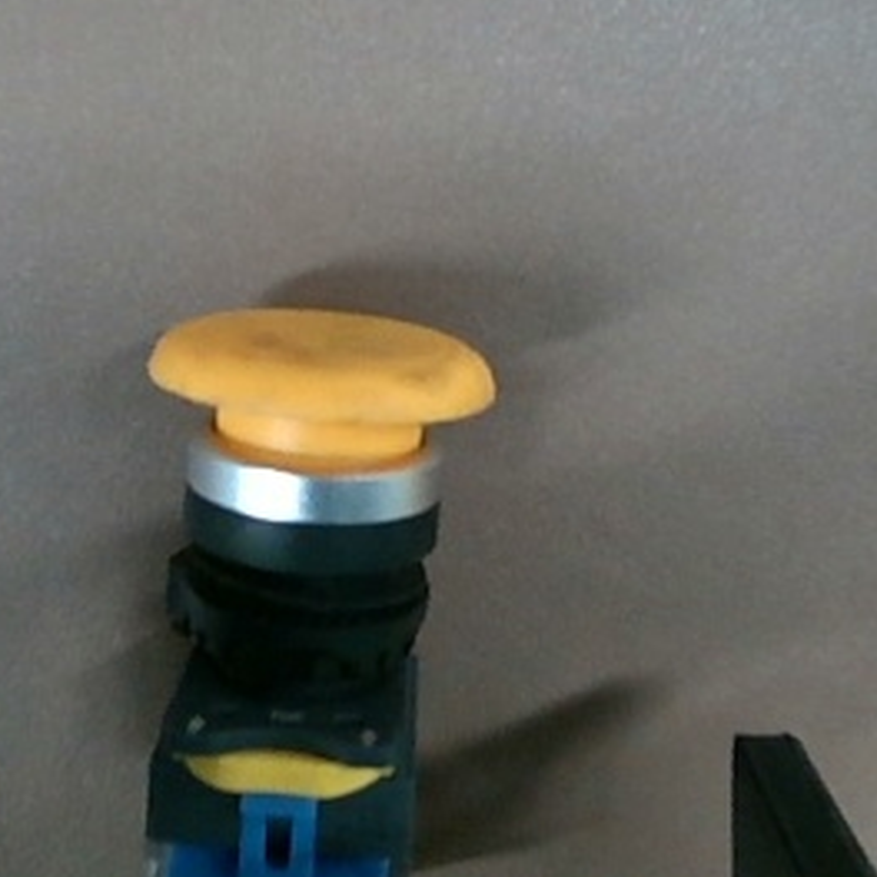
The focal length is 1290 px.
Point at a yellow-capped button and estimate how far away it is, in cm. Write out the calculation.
Position in the image: (317, 390)
Opposite edges: (167, 390), (493, 390)
Size in pixels = 493 - 167 = 326 px
Physical size ≈ 3.7 cm
Depth = focal length × physical size / size in pixels = 1290 × 3.7 / 326 = 14.6 cm
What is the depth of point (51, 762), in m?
0.173
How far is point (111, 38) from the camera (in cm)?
15.9
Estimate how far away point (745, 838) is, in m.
0.143
